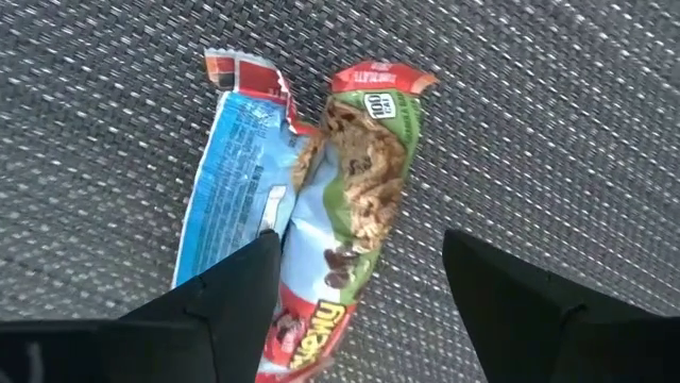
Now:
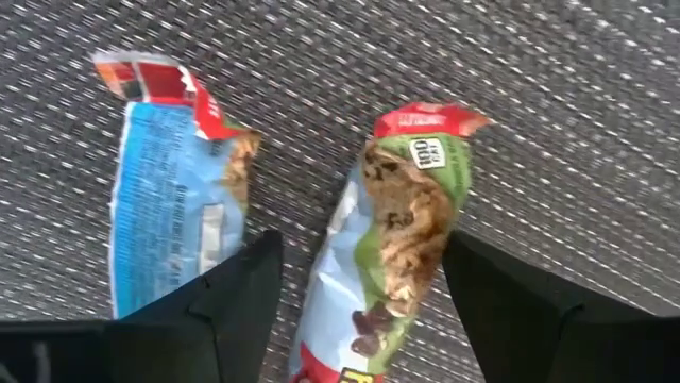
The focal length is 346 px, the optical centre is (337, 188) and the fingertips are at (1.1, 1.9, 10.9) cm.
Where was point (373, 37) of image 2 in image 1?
[385, 24]
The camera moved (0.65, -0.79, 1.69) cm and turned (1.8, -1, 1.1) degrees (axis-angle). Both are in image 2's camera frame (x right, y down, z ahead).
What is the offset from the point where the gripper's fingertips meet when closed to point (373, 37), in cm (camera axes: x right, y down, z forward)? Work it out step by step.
In image 1: (385, 24)
Lens distortion: small
Without the rotation = (385, 24) rotated by (-1.8, 1, -1.1) degrees = (387, 36)
Shift in x = 387 - 373 = 14 px
Pixels from centre = 387 - 337 = 50 px
Depth = (focal length · move right - pixels from centre · move ahead) / shift = (346 · 0.65 - 50 · 1.69) / 14 = (224.9 - 84.5) / 14 = 140.4 / 14 = 10.0 cm
Right of the camera = (x - centre x) · depth / focal length = (373 - 337) · 10.0 / 346 = 1.0 cm
Down from the camera = (y - centre y) · depth / focal length = (37 - 188) · 10.0 / 346 = -4.4 cm
From the fingertips = (right, down, depth) - fingertips = (1.0, -4.4, 10.0) - (1.1, 1.9, 10.9) = (-0.1, -6.3, -0.9) cm
If I closed now, would that point be between the fingertips? no
